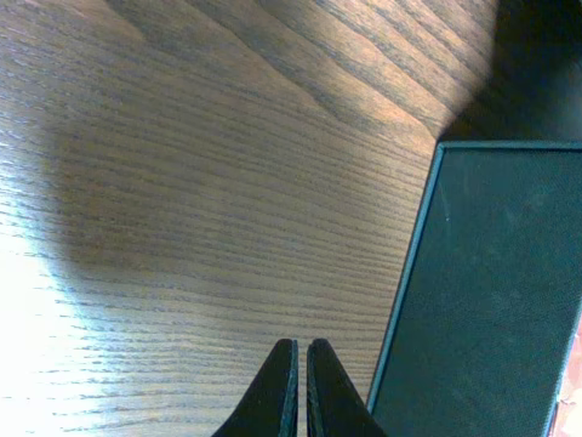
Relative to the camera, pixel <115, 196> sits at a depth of 13.2 centimetres.
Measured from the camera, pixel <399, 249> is 19.9 centimetres away.
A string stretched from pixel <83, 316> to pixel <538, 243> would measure 17.0 centimetres.
